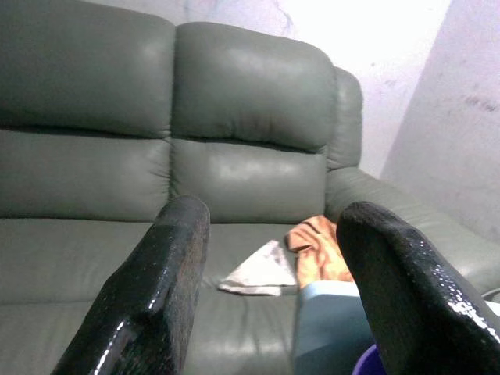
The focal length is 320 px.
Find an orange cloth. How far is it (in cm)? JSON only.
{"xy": [316, 250], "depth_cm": 86.2}
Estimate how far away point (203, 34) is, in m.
0.925
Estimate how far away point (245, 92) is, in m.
0.933
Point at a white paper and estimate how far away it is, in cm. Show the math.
Location: (258, 272)
Opposite edges: (245, 260), (269, 295)
Apparent size = √((269 − 245)² + (295 − 260)²) = 42 px
Actual size ≈ 10.8 cm
Depth = focal length × actual size / apparent size = 320 × 10.8 / 42 = 82.3 cm
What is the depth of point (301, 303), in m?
0.458
